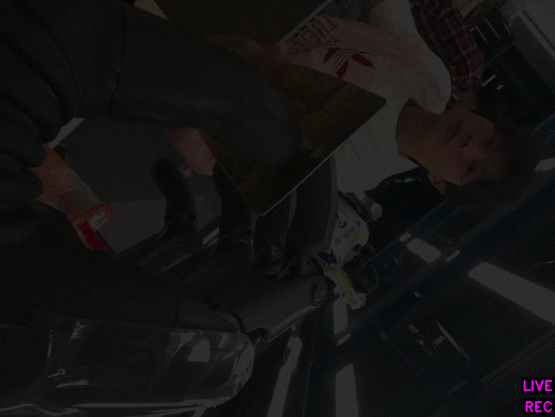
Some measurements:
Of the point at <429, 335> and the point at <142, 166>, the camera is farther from the point at <142, 166>.
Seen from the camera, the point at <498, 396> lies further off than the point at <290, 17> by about 1.61 meters.
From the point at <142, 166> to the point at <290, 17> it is 2.96 meters.
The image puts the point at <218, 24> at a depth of 0.31 meters.
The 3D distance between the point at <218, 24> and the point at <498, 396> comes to 2.30 meters.
